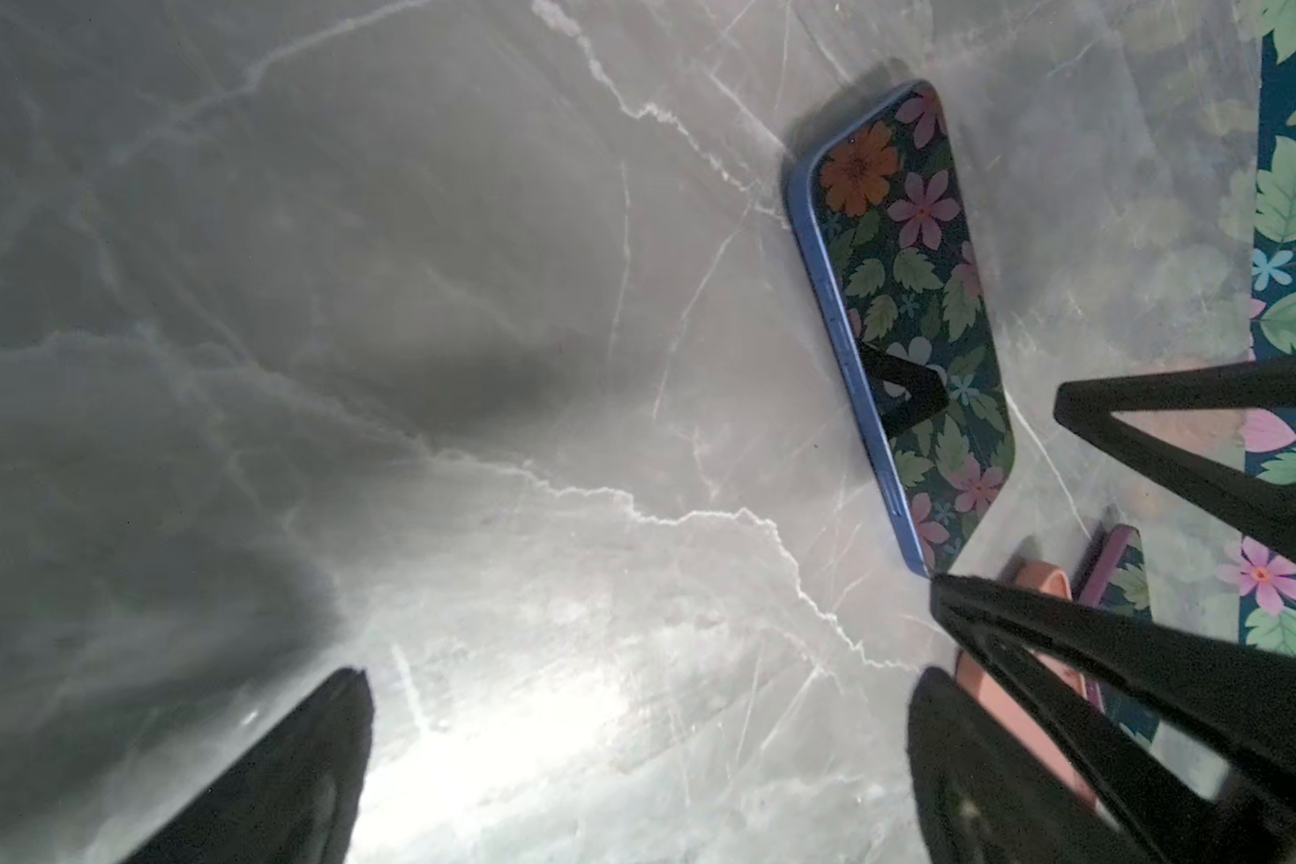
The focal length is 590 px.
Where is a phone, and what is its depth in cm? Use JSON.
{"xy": [875, 202], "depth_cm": 17.3}
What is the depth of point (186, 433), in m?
0.093
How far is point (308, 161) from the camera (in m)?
0.101
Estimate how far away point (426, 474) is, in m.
0.115
